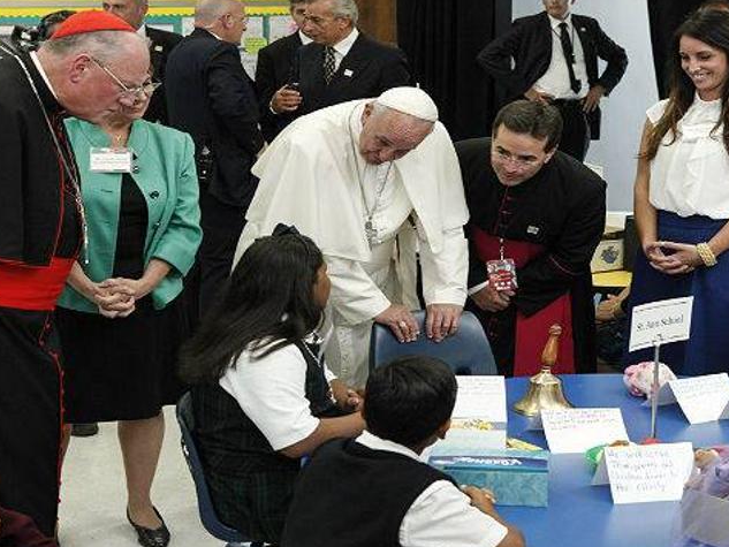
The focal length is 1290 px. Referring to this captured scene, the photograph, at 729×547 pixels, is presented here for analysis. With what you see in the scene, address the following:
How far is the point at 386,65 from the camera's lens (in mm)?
6511

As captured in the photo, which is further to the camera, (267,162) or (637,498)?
(267,162)

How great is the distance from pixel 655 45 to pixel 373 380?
6.34 metres

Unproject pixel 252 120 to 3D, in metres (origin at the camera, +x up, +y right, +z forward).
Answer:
(0.77, -0.56, 6.50)

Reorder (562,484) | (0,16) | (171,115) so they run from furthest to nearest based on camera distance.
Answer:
1. (0,16)
2. (171,115)
3. (562,484)

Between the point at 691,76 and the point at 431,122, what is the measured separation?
95cm

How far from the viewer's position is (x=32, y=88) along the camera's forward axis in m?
3.13

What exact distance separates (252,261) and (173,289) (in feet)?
3.35

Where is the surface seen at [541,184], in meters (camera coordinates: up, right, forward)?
(0.31, 0.62, 4.49)

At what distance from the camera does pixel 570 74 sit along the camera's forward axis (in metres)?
8.44

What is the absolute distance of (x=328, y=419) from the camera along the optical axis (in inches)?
127

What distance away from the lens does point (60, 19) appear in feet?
13.5

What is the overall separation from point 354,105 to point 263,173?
38 centimetres

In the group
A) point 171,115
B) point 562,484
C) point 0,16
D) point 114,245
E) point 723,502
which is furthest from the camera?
point 0,16

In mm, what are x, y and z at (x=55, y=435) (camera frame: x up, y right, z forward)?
(-423, -803, 3391)

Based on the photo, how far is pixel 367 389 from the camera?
2645 mm

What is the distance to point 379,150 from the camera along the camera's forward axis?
4.04 metres

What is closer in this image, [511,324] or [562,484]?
[562,484]

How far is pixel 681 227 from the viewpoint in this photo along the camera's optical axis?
4417mm

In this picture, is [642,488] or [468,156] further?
[468,156]

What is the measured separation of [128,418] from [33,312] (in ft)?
3.43

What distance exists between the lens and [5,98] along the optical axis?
3.06 meters

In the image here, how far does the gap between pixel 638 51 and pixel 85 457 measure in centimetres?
544
